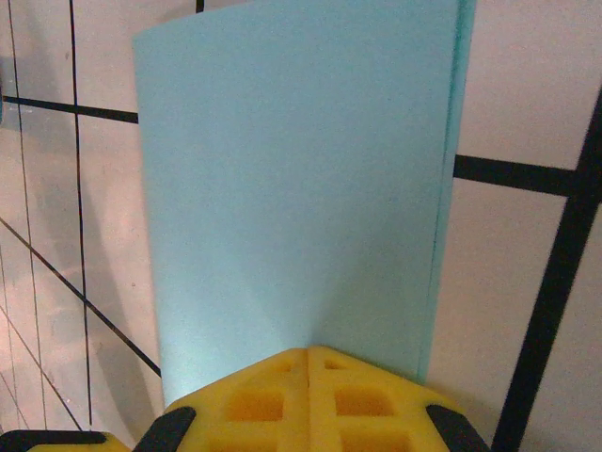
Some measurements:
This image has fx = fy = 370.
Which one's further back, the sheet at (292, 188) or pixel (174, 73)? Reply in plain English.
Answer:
Of the sheet at (292, 188) and pixel (174, 73), the one sitting further away is pixel (174, 73).
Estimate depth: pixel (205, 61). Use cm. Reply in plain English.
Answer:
Pixel (205, 61) lies at roughly 9.1 cm from the camera.
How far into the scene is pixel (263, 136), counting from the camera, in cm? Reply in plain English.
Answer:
Relative to the camera, pixel (263, 136) sits at a depth of 8.2 cm.
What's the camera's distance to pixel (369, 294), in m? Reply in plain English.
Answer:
Pixel (369, 294) is at a depth of 0.070 m.
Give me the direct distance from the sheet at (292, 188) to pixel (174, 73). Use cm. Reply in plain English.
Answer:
The distance from the sheet at (292, 188) to pixel (174, 73) is 5.1 cm.
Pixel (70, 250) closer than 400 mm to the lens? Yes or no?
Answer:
Yes
